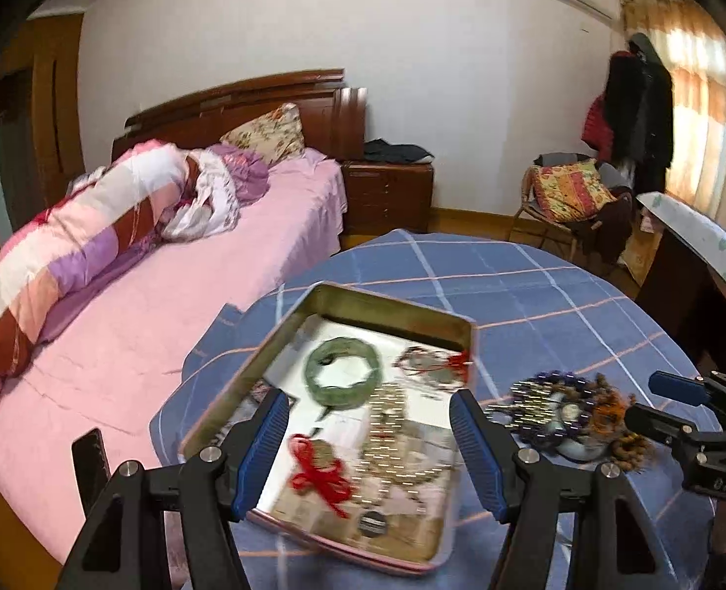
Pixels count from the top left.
**Tell me how far into the scene point 508,160 sits, measured from the camera. Measure in centimeters. Reply in plain English.**
I'd say 186 cm.

**How far away does point 406,89 sit from the point where this was shot (centimeters)? Reply in plain English.**
Point 406,89 sits about 163 cm away.

**What depth would a depth sensor at the camera report for point 577,343 (centimeters)? Reply in plain English.**
Looks like 28 cm.

**Checking: how far is point 328,186 from my camera right now (centimeters)? Reply in plain English.**
Approximately 133 cm.

**I need the depth offset of point 479,143 relative to point 330,296, please. Measure in centimeters. Reply in plain English.**
Roughly 153 cm farther from the camera.

**How far apart are point 552,278 and point 508,160 in real space, point to point (centimeters)? Reply in plain English.**
My estimate is 193 cm.

**At what distance from the camera does point 552,278 appear (centimeters)? Reply in plain English.**
Close to 38 cm.

